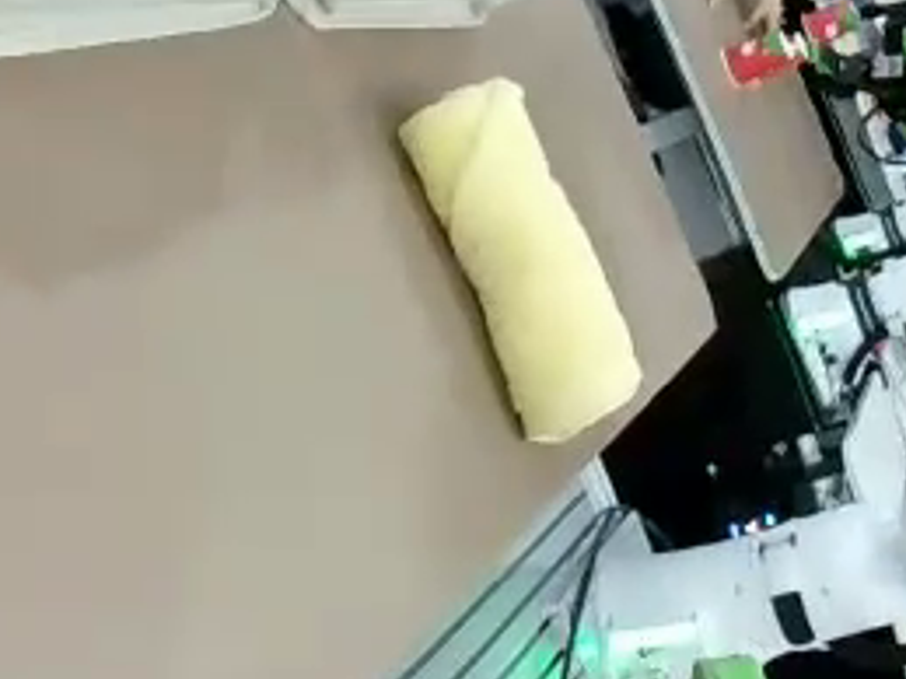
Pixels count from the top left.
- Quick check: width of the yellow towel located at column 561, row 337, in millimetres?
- I'd put it at 75 millimetres.
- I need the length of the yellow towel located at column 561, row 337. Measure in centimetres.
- Looks like 20.9 centimetres.
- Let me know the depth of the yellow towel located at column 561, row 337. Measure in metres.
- The yellow towel located at column 561, row 337 sits about 0.726 metres away.
